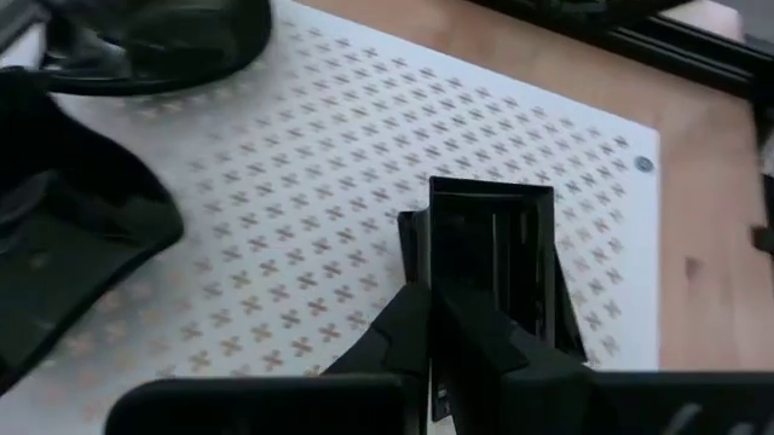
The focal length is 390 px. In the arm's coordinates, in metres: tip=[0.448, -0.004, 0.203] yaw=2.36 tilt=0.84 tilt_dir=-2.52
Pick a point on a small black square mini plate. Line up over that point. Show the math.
Small black square mini plate: pixel (490, 237)
Where the gripper would land: (390, 331)
Offset right in the picture ≈ 0.026 m
Offset up in the picture ≈ 0.023 m
Picture right, in the arm's axes = (cos(yaw), sin(yaw)) = (cos(2.36), sin(2.36)) = (-0.710, 0.704)
Picture up, in the arm's axes = (-sin(yaw), cos(yaw)) = (-0.704, -0.710)
Move = offset right × picture right + offset up × picture up = 0.026 × (-0.710, 0.704) + 0.023 × (-0.704, -0.710) = (-0.035, 0.002) m
Target = tip + move = (0.448, -0.004) + (-0.035, 0.002) = (0.413, -0.002) m
Length of the move = √((-0.035)² + 0.002²) = 0.035 m
Lined up before the move (within 0.02 m)? 0.035 ≥ 0.02, so no
